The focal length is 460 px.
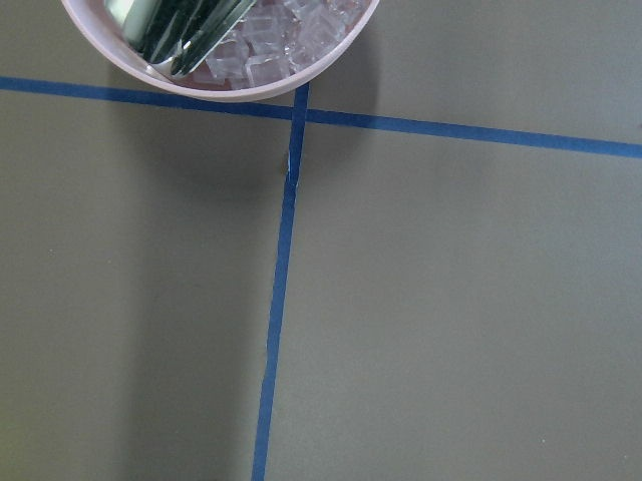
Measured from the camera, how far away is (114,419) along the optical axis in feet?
1.190

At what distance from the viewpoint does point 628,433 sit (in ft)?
1.182

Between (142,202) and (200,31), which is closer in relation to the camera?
(200,31)

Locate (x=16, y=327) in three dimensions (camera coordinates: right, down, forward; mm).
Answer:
(-238, 69, 361)

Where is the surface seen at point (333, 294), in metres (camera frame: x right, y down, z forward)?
(0.010, 0.043, 0.359)

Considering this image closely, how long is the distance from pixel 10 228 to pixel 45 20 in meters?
0.163

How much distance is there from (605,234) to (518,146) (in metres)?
0.096

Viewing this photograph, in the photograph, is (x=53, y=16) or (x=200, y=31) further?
(x=53, y=16)

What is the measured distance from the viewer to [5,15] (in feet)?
1.162

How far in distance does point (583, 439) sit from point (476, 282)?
15.0 cm

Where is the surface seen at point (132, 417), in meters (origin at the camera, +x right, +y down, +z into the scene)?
(-0.148, 0.140, 0.363)

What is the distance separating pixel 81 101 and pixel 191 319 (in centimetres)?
18.8

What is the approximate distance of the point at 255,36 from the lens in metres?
0.299

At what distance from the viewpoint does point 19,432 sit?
0.363 metres

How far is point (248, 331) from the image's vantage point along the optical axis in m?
0.360

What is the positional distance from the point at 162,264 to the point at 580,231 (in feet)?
1.063

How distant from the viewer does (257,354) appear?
0.361 meters

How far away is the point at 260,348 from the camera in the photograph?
0.361m

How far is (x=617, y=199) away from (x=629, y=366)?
130 millimetres

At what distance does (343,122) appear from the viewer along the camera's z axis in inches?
13.95
